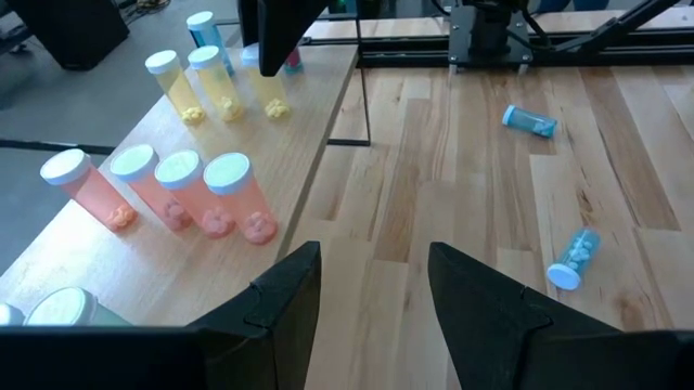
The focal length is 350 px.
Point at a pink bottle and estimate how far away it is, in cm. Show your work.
Location: (68, 171)
Endpoints: (80, 204), (101, 175)
Apparent size = √((101 − 80)² + (204 − 175)²) = 36 px
True size ≈ 2.3 cm
Depth = focal length × true size / apparent size = 350 × 2.3 / 36 = 22.4 cm
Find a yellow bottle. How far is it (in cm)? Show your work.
Location: (206, 55)
Endpoints: (201, 48), (231, 120)
Apparent size = √((231 − 201)² + (120 − 48)²) = 78 px
True size ≈ 6.4 cm
Depth = focal length × true size / apparent size = 350 × 6.4 / 78 = 28.7 cm
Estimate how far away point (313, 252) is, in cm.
9.5
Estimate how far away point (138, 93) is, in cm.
239.5
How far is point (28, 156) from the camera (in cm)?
209.2
